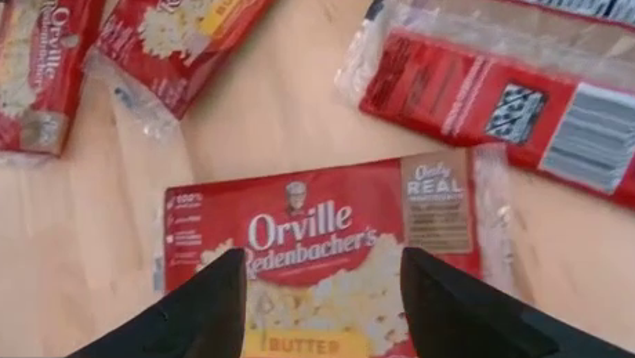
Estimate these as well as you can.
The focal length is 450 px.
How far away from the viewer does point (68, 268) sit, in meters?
0.273 meters
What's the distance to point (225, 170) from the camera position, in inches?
9.8 inches
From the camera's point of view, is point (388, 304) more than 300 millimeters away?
no
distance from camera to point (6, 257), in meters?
0.294 meters
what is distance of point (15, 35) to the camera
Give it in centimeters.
32.0 centimeters
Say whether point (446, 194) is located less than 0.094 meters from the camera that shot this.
no
